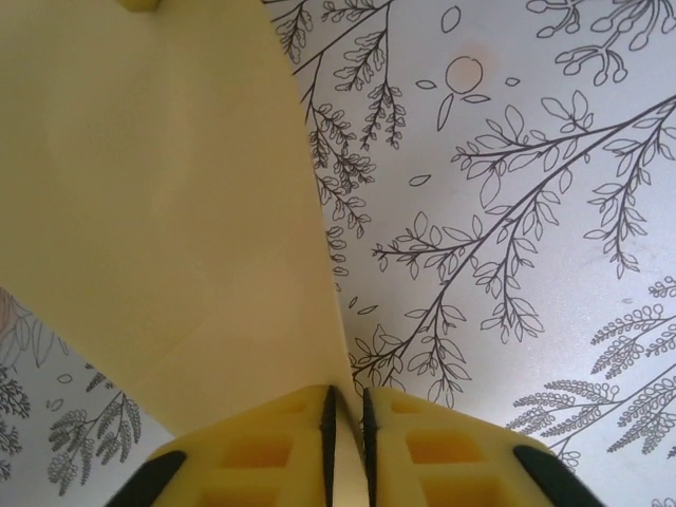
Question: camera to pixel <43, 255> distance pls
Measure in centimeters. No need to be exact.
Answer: The camera is 13 centimeters from pixel <43, 255>.

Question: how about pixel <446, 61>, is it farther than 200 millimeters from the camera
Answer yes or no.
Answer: No.

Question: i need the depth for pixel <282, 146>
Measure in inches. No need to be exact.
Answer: About 4 inches from the camera.

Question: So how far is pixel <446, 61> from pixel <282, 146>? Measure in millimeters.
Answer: That's roughly 47 millimeters.

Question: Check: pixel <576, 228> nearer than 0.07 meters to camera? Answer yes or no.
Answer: No.

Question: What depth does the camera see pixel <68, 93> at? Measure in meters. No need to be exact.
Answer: Maybe 0.12 meters.

